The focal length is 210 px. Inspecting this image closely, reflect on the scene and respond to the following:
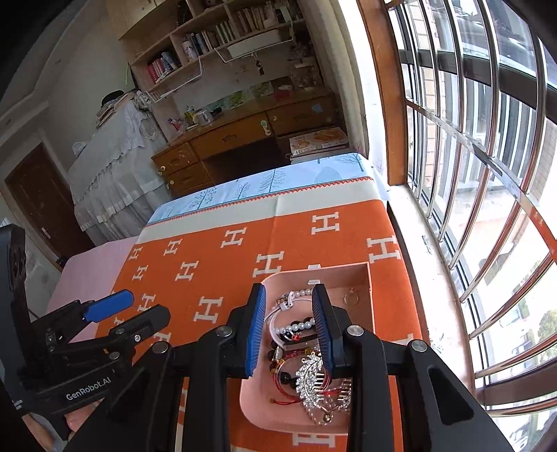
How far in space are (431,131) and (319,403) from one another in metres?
0.813

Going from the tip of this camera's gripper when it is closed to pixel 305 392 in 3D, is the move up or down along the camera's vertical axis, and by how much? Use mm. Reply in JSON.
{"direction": "down", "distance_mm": 107}

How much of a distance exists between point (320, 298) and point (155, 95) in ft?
5.622

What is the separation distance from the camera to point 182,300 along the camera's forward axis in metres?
0.332

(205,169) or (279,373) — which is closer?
(279,373)

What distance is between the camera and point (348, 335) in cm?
7.6

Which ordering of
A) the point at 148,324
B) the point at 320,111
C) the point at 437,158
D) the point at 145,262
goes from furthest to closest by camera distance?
the point at 320,111, the point at 437,158, the point at 145,262, the point at 148,324

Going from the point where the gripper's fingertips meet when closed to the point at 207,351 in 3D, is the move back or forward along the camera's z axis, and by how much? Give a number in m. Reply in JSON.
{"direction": "back", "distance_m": 0.065}

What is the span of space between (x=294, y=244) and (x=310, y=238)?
2.7 cm

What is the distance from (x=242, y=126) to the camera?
101.6cm

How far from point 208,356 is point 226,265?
0.999 ft

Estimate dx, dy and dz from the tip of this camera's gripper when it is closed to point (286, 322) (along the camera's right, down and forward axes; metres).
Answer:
(-0.003, 0.068, 0.124)

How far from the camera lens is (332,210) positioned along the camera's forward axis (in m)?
0.367

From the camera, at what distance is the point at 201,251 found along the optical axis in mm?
405

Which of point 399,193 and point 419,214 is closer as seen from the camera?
point 419,214

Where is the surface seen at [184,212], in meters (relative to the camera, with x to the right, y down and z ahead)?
(-0.288, -0.074, 0.545)

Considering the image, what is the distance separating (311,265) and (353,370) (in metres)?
0.240

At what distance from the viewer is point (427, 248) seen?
0.630 meters

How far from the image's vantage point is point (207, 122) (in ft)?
3.694

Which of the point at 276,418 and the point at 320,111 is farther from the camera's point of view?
the point at 320,111

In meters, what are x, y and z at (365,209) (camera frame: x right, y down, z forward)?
(0.132, -0.051, 0.344)

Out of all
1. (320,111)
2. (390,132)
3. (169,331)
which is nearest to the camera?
(169,331)

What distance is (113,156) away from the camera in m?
1.133

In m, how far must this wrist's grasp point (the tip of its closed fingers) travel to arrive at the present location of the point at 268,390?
0.153

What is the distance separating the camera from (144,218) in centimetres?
142.0

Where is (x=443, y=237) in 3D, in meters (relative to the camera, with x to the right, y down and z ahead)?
(0.540, -0.006, 0.596)
